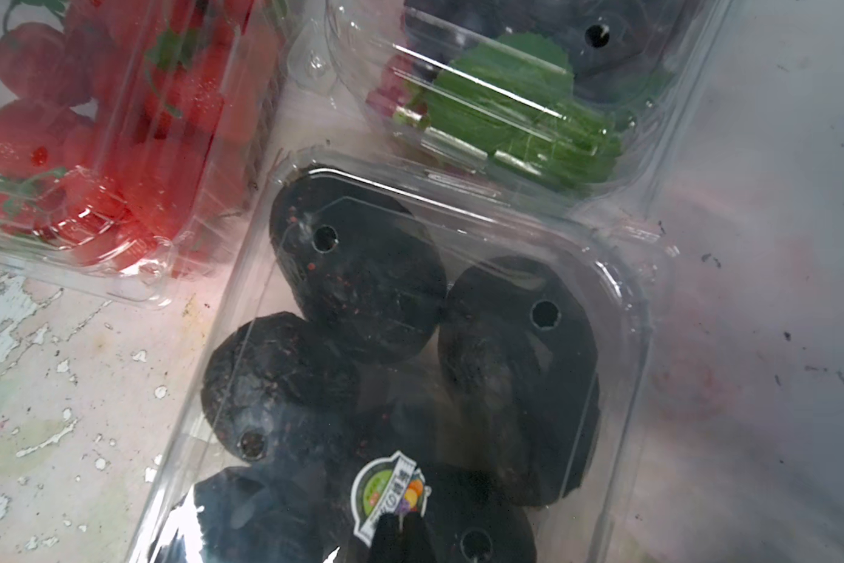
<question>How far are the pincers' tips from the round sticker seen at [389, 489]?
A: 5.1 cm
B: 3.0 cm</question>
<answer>B</answer>
